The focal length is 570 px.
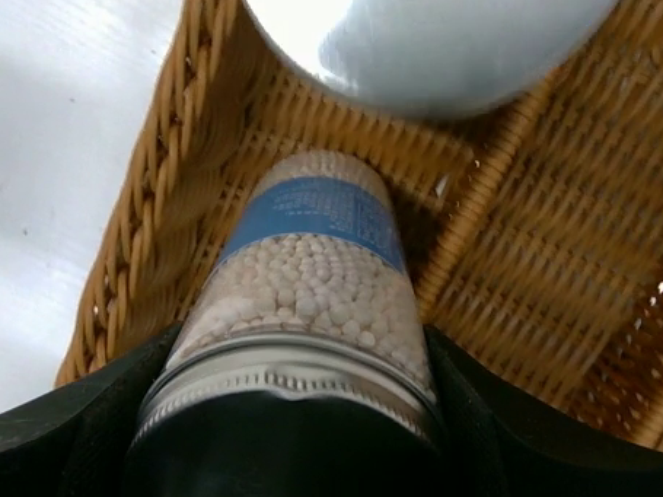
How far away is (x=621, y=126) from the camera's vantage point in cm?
21.4

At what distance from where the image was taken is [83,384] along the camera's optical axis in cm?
9.6

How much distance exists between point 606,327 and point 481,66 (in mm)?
186

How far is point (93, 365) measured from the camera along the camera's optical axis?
0.20 metres

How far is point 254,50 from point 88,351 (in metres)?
0.12

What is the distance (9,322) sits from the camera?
27.2cm

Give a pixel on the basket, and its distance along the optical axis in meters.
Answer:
(574,207), 0.222 meters

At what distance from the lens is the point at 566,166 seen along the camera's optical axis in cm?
21.9

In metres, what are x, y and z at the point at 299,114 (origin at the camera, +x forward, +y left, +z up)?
(0.227, 0.013, 0.053)

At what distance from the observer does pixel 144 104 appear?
0.795 ft

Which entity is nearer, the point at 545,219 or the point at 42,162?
the point at 545,219

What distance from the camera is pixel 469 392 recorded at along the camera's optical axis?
3.57 inches

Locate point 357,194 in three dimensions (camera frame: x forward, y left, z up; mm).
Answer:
(172, -8, 16)

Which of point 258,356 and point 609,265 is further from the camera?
point 609,265

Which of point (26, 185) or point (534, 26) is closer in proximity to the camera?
point (534, 26)

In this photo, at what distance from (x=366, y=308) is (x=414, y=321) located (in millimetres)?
17

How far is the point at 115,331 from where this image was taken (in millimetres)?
202

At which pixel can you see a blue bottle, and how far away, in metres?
(312,265), 0.117 metres

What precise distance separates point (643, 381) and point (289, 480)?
0.533ft
